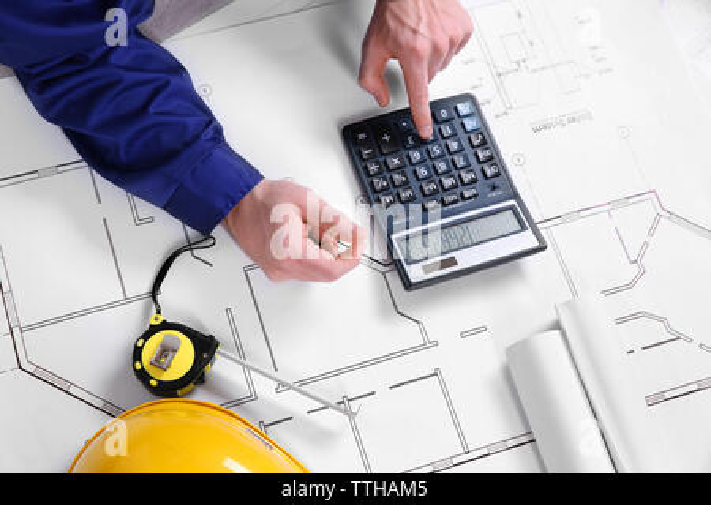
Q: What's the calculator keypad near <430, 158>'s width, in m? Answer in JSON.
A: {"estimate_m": 0.161}
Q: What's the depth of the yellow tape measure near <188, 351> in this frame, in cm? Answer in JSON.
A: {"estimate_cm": 97.1}
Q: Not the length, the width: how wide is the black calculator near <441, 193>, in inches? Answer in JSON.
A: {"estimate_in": 6.2}
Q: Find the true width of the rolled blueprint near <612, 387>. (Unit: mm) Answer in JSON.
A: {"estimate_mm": 53}
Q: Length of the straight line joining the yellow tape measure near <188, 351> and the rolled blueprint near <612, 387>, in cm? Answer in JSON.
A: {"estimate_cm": 43.1}
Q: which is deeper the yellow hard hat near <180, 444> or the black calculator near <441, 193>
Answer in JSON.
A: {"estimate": "black calculator"}
